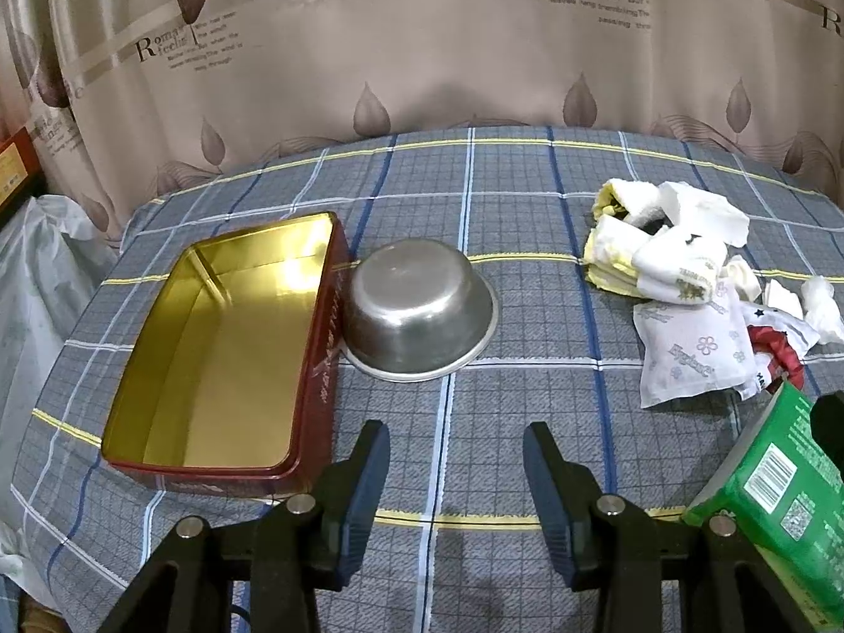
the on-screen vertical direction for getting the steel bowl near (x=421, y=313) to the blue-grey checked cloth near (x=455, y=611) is down
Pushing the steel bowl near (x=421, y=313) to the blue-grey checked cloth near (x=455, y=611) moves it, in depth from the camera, closer
